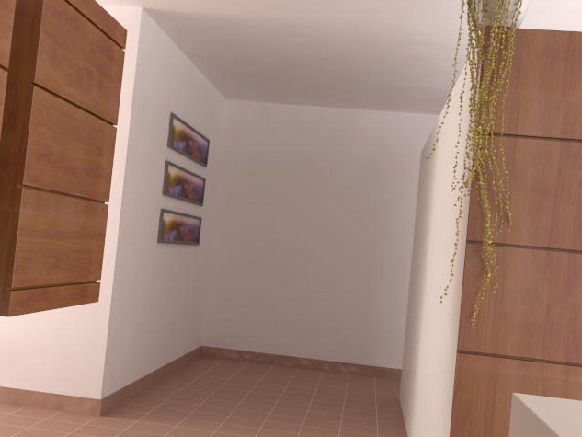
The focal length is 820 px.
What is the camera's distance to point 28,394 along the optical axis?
4902 millimetres

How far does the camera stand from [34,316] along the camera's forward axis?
16.2ft

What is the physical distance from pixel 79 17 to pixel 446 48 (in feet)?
9.71

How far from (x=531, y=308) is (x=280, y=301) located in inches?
194

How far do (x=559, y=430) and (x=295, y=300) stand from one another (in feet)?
20.1

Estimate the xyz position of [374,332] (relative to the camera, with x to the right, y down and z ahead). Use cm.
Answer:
(78, 107, 770)

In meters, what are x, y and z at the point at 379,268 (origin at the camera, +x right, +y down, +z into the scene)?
(0.83, 0.47, 7.73)

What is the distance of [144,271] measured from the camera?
5.59 meters

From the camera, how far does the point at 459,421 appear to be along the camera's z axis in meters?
2.99

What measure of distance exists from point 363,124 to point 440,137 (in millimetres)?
3124

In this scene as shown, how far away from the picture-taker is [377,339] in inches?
303

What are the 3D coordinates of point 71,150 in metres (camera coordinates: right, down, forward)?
(-0.83, -0.26, 3.03)

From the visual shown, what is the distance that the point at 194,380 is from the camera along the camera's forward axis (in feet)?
21.2

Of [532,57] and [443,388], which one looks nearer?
[532,57]

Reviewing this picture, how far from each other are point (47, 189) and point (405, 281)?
5.28m

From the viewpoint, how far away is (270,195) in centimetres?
786

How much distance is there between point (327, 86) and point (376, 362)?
8.61ft

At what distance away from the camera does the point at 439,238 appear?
4170mm

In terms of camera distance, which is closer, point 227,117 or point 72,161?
point 72,161

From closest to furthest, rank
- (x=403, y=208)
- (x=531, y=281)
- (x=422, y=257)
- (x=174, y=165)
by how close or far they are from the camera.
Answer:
(x=531, y=281) < (x=422, y=257) < (x=174, y=165) < (x=403, y=208)

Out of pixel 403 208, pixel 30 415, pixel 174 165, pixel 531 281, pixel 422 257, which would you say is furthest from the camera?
pixel 403 208

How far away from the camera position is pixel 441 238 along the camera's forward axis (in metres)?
4.06
